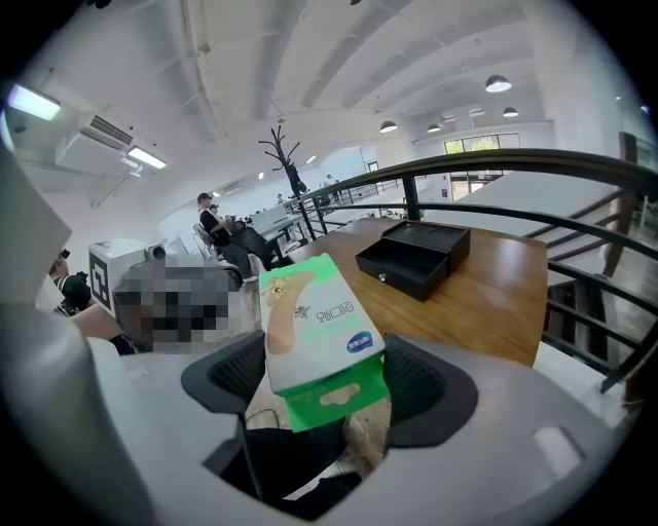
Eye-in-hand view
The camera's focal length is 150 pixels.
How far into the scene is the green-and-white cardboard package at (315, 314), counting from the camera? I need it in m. 0.095 m
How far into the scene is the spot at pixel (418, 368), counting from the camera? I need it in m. 0.051 m
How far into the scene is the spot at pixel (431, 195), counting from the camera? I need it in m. 5.276 m
